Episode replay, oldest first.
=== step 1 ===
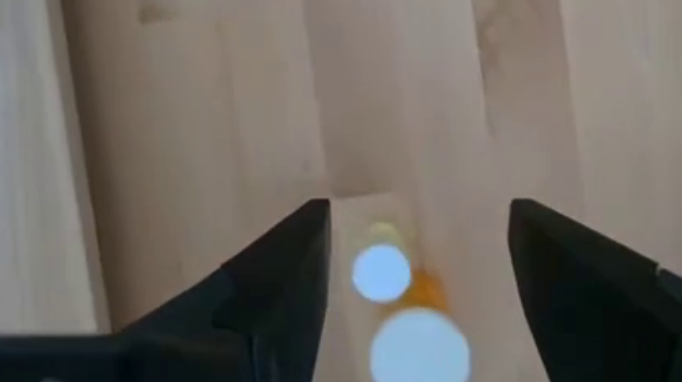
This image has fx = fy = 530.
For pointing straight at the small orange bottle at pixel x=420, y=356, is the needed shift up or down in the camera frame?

That's a move down.

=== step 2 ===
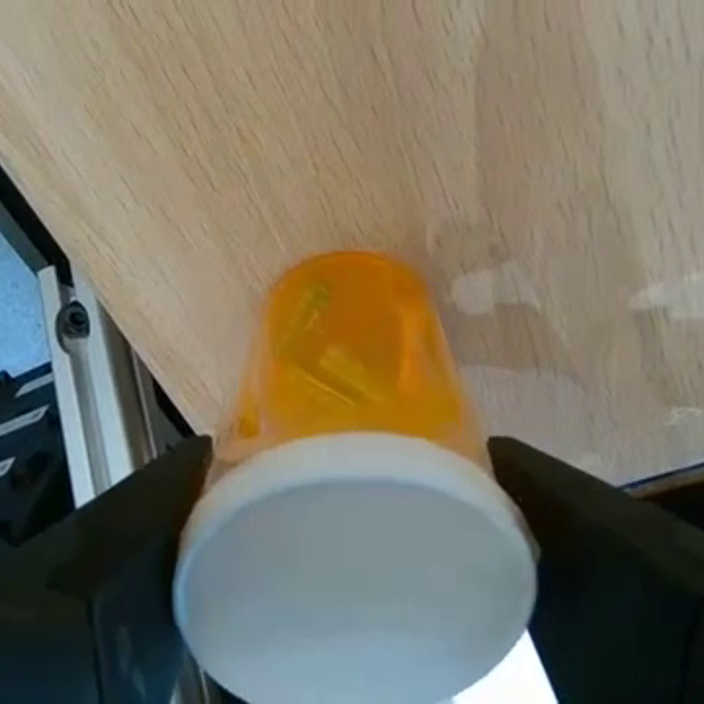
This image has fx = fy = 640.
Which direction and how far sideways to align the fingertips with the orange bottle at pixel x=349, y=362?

That's 0.3 centimetres left.

